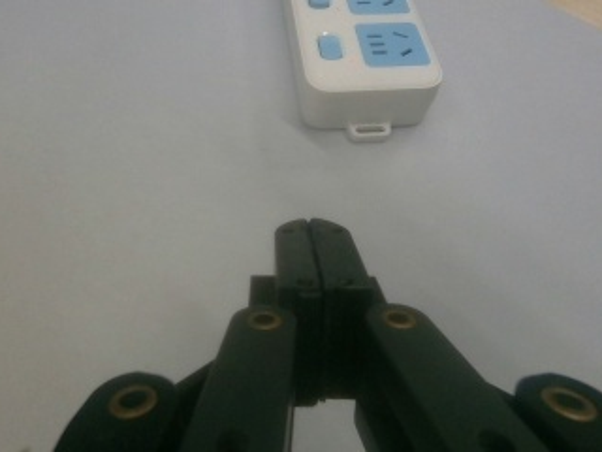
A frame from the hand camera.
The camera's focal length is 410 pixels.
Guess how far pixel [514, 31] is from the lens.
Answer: 11.2 inches from the camera.
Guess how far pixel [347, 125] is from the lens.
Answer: 8.7 inches from the camera.
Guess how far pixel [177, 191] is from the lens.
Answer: 7.8 inches from the camera.
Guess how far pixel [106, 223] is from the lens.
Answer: 7.3 inches from the camera.
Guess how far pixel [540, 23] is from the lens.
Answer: 11.5 inches from the camera.
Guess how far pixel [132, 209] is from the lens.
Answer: 7.5 inches from the camera.
